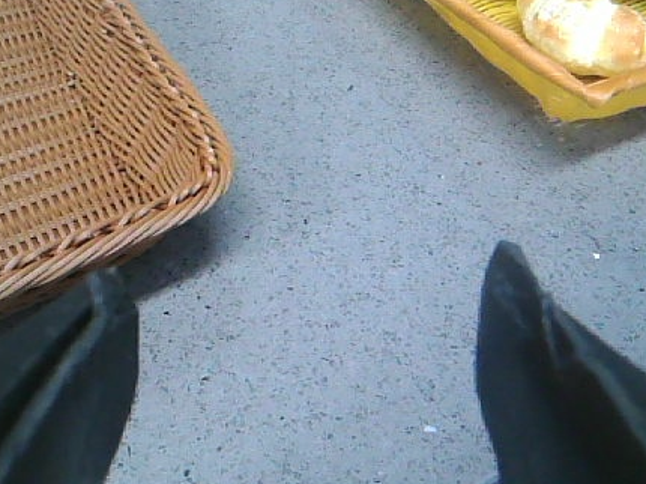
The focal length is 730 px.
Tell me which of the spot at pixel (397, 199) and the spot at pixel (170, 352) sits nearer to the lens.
The spot at pixel (170, 352)
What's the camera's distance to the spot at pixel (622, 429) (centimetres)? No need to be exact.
8 cm
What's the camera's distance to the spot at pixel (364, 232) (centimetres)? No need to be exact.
40 cm
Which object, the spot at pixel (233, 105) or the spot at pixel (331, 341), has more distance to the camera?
The spot at pixel (233, 105)
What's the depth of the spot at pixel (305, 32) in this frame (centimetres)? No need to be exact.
51 cm
